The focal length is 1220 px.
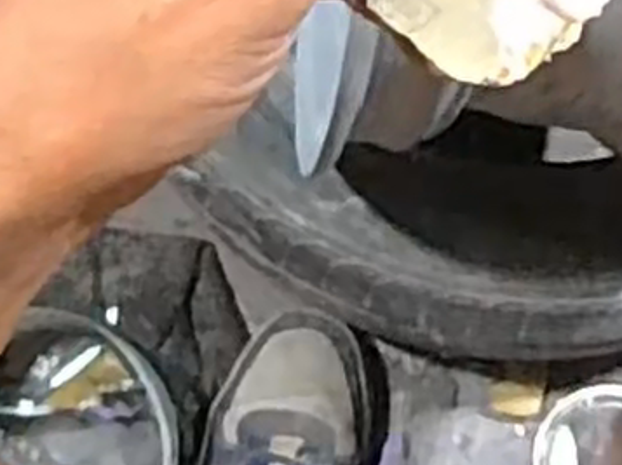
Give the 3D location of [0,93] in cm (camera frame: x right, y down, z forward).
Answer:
(-5.9, -2.6, 23.2)

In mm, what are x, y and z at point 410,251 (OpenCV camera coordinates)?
(53, 10, 655)

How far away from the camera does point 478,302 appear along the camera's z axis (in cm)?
65.5

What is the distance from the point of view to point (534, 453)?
793mm

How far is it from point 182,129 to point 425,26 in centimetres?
5.4

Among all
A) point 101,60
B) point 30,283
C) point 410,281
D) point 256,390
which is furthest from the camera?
point 256,390

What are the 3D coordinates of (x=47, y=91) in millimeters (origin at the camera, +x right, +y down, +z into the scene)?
(-49, -27, 230)

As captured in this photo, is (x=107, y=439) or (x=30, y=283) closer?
(x=30, y=283)

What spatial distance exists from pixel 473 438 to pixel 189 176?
0.262m

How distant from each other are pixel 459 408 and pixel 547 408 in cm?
5.8

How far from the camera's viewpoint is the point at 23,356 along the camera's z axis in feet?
2.675

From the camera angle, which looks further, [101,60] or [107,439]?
[107,439]

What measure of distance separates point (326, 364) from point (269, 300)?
3.40 inches

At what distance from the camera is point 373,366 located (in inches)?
31.48

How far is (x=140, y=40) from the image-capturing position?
0.229 metres

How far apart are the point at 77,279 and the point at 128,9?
24.14 inches

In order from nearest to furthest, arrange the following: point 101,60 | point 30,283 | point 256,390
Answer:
1. point 101,60
2. point 30,283
3. point 256,390

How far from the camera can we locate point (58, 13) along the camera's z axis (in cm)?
22.9

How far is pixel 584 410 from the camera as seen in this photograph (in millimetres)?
792

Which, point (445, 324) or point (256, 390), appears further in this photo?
point (256, 390)

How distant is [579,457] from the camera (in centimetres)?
78.9

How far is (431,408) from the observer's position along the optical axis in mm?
800

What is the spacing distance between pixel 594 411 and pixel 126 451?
300 mm
